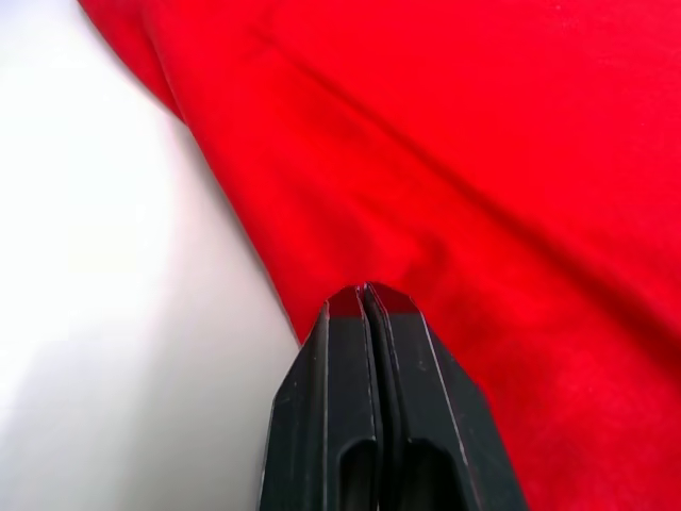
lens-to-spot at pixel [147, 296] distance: 4.5 inches
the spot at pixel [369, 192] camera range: 4.8 inches
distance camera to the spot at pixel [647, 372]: 3.4 inches
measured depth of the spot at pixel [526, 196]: 4.5 inches
